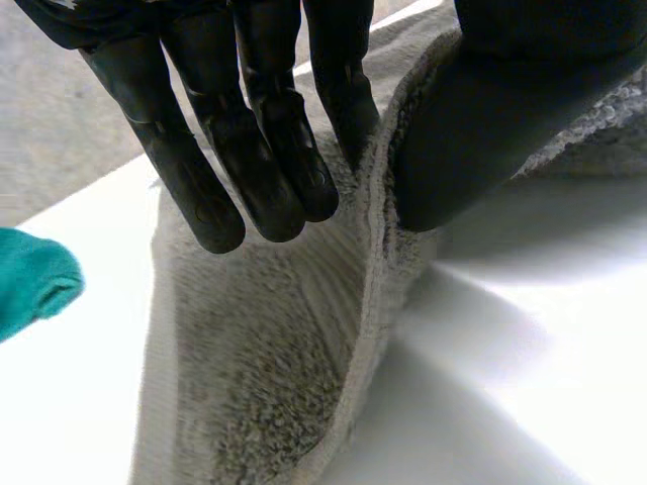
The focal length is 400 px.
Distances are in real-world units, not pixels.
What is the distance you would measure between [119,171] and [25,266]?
11.26 inches

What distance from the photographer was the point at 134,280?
222mm

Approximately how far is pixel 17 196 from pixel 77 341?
421mm

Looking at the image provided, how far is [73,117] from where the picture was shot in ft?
1.66

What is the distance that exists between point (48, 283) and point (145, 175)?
0.703 ft

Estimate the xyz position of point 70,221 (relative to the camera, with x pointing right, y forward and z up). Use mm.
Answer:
(-253, 391, 24)

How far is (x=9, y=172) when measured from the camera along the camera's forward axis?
49.0 cm

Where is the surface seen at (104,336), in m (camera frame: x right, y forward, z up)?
(-0.106, 0.191, -0.044)

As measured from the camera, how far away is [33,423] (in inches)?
6.37

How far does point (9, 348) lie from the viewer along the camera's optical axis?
0.707 feet

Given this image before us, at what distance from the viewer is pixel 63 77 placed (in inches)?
19.23

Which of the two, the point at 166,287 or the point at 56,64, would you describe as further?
the point at 56,64

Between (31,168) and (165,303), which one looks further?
(31,168)

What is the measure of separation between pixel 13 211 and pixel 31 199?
26mm

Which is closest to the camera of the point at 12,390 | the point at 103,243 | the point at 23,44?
the point at 12,390

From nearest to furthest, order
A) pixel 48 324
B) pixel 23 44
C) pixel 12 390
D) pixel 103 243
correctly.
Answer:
pixel 12 390 → pixel 48 324 → pixel 103 243 → pixel 23 44

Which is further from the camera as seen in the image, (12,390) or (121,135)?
(121,135)

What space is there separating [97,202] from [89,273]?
190 millimetres

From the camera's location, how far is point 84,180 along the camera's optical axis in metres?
0.53

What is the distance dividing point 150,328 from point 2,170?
1.509 feet

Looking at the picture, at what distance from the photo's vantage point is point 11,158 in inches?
19.17

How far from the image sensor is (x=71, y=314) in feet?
0.72

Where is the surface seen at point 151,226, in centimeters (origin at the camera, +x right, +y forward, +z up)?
(-12.1, 27.6, 1.3)
